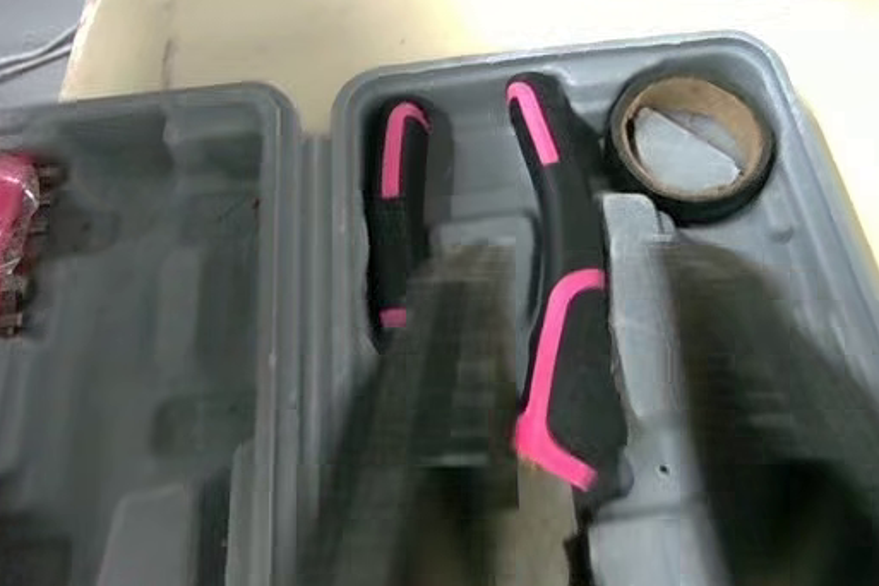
(1) The black tape roll located at <665, 93> — how wide is it in reality?
(1) 0.023 m (2) 0.012 m (3) 0.042 m (4) 0.078 m
Solution: 3
(2) Along the viewing direction, how far away is the black tape roll located at <665, 93>?
(1) 0.109 m (2) 0.177 m (3) 0.287 m (4) 0.465 m
Solution: 2
